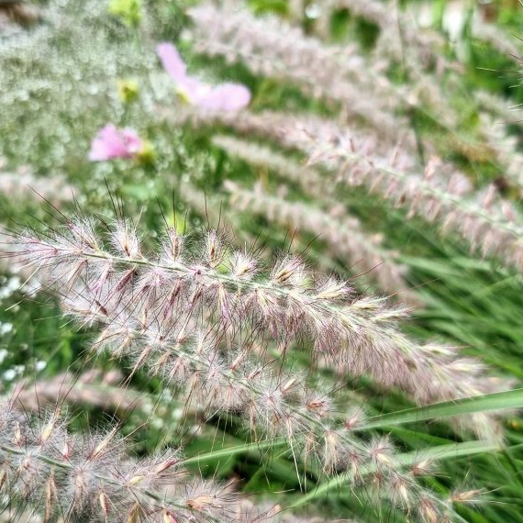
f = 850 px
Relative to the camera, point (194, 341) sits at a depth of 0.213 meters.
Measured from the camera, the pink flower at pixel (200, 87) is 0.415 meters away.
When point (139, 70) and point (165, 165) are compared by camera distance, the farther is point (139, 70).
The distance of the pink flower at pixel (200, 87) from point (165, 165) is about 0.047 meters.
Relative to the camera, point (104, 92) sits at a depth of 0.453 meters.
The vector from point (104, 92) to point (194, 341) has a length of 0.273 meters.
